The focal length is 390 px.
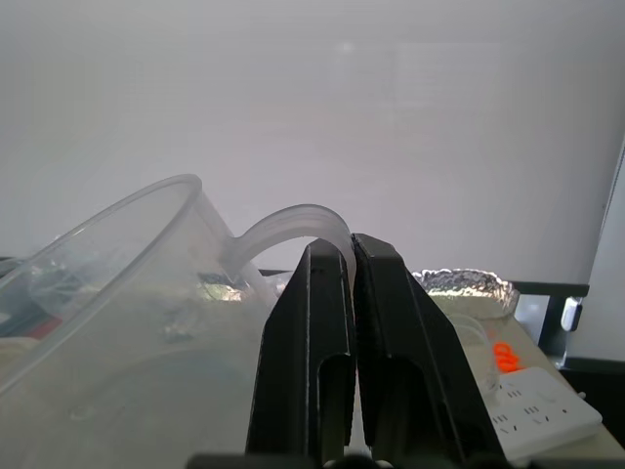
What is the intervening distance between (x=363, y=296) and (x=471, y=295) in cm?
50.4

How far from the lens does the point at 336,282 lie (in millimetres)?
72

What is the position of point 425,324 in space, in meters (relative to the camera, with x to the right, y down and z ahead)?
(0.020, 0.015, 0.065)

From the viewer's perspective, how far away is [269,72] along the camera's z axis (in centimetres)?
53.2

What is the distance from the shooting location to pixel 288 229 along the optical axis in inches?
3.86

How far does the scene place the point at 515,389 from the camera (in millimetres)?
361

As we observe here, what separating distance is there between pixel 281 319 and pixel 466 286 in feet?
1.675

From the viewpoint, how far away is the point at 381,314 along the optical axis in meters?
0.065

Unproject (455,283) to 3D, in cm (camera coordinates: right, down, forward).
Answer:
(20.1, 6.8, 52.5)

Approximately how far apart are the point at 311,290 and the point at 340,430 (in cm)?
2.4

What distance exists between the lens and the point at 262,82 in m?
0.539

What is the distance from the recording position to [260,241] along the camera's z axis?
10.3 centimetres

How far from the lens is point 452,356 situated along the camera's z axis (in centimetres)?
6.2

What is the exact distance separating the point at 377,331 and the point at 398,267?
0.058 feet

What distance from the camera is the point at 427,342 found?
0.062m

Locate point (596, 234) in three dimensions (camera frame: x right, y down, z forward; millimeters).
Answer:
(405, 0, 536)

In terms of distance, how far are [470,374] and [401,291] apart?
0.69 inches
